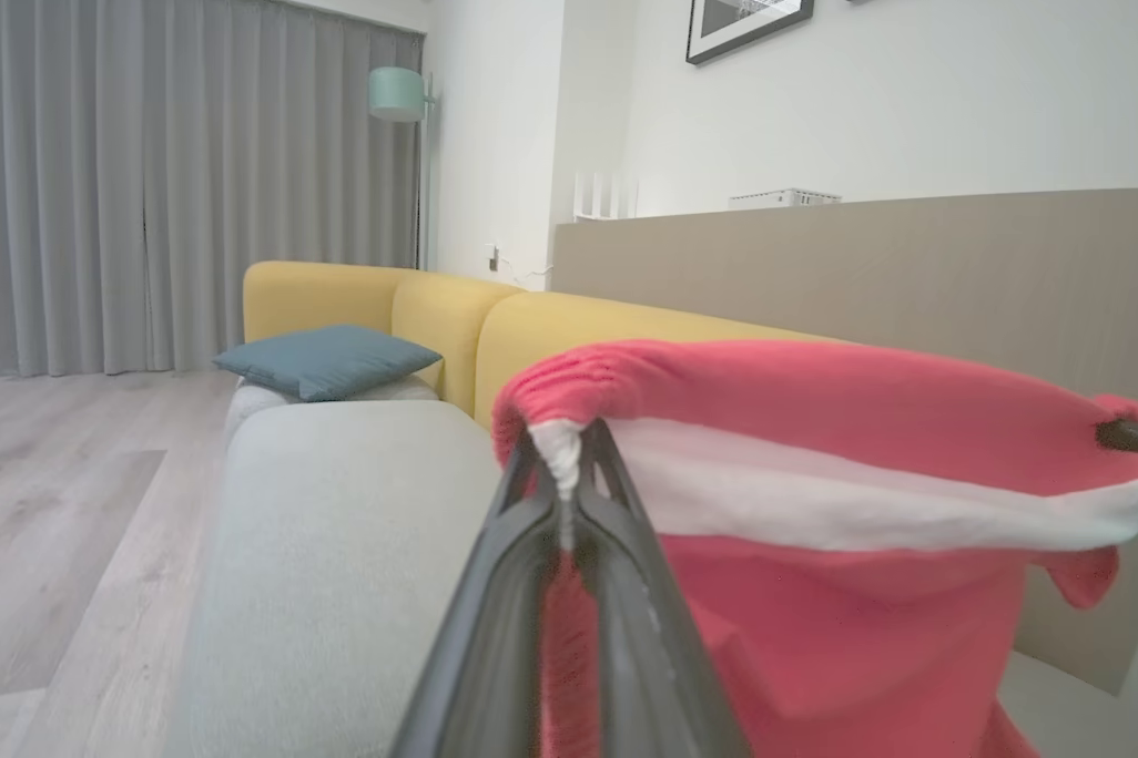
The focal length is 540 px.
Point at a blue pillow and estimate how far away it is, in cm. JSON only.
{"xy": [326, 362], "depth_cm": 148.6}
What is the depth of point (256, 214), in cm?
308.3
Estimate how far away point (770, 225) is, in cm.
101.3
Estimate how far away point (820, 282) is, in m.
0.920
